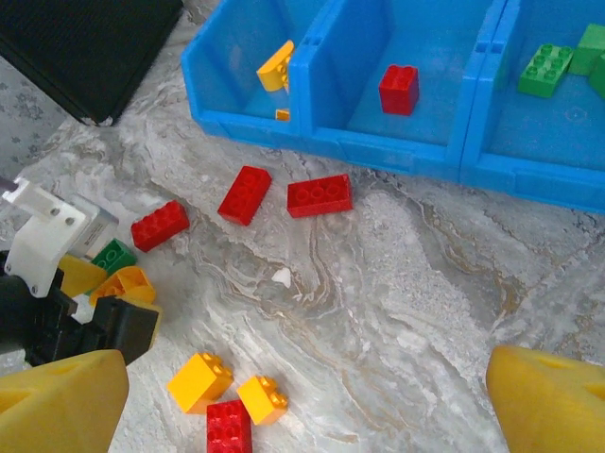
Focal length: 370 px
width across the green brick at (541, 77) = 3.4 centimeters
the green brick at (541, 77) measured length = 5.4 centimeters
